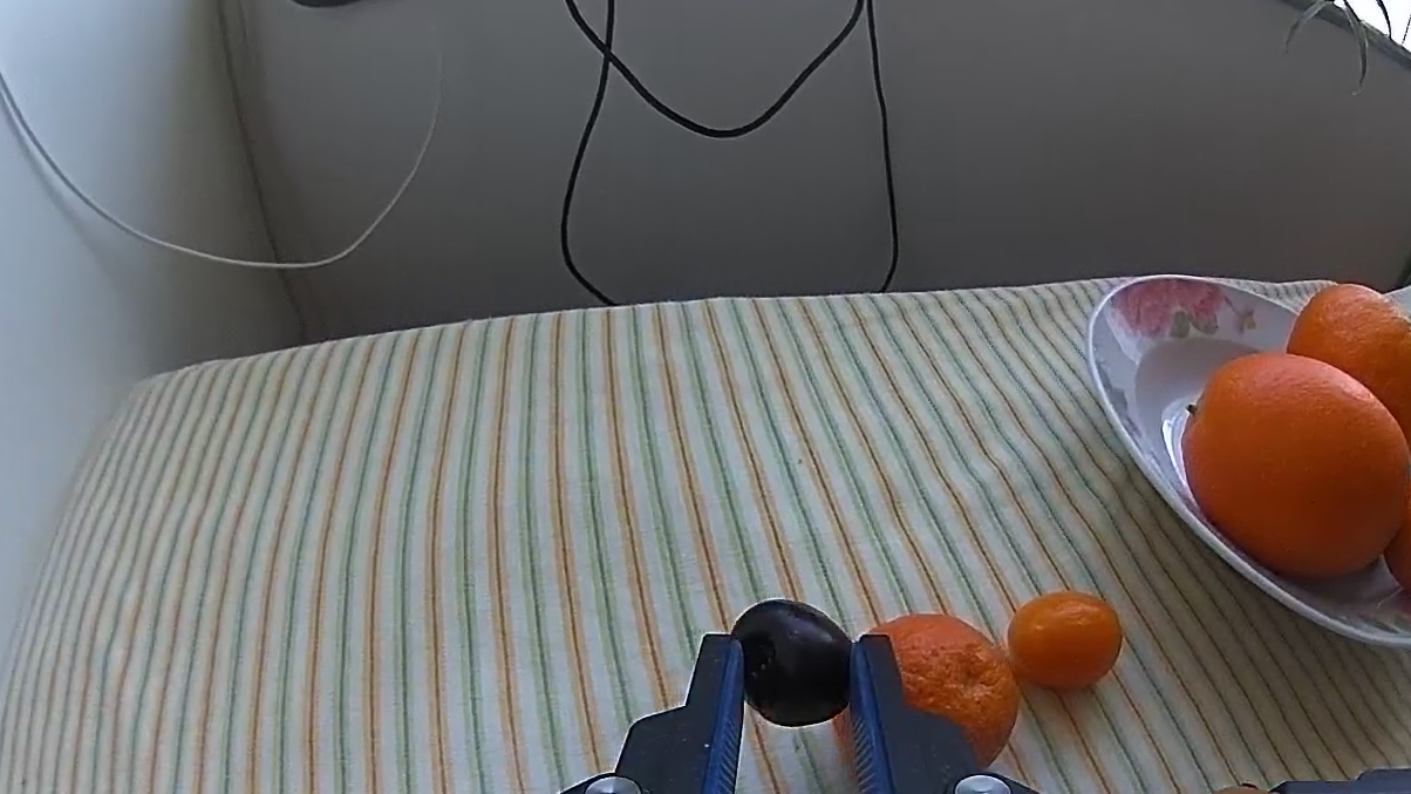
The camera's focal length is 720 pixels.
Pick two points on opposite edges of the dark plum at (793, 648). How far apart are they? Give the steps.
Real span ≈ 2.4 cm
Endpoints: (782, 599), (811, 725)
Span in pixels = √((811 − 782)² + (725 − 599)²) = 129 px
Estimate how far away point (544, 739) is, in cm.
14.9
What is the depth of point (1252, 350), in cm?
26.0
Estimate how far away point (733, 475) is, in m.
0.207
